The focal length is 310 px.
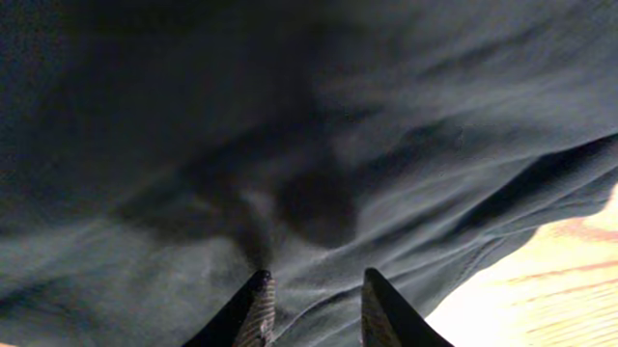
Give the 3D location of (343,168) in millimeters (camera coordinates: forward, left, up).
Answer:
(103, -10, 2)

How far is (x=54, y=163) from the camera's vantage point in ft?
0.285

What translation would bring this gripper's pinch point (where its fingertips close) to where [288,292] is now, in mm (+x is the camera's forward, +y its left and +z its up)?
(27, 8, -13)

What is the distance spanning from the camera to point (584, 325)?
0.553ft

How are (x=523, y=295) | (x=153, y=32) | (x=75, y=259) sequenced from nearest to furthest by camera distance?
1. (x=153, y=32)
2. (x=75, y=259)
3. (x=523, y=295)

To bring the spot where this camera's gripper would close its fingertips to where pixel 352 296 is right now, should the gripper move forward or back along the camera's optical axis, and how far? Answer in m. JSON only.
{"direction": "forward", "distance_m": 0.037}

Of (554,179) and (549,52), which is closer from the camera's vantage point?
(549,52)

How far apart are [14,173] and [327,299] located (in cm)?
11.2

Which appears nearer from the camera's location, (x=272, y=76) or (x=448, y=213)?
(x=272, y=76)

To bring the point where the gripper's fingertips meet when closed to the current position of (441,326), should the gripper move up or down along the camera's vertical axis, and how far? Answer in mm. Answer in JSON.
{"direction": "down", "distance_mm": 39}

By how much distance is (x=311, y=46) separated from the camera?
0.085 m

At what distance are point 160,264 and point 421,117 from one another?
0.101 m

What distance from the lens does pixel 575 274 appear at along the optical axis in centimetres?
14.9

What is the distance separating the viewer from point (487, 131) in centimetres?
10.7

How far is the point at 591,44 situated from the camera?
3.86 inches

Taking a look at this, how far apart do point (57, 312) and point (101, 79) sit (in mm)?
87

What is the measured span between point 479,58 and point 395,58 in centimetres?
2.7

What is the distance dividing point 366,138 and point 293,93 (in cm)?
2.8

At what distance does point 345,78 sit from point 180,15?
0.151 feet

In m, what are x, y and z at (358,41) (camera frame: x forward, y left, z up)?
(0.086, -0.013, 0.037)

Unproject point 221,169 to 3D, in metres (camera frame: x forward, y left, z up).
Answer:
(0.096, 0.028, 0.001)

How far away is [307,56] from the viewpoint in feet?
0.282

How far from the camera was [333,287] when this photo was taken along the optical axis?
12.6 cm

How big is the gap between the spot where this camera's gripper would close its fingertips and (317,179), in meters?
0.033

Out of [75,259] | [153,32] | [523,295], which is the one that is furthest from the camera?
[523,295]

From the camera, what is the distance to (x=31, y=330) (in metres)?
0.111
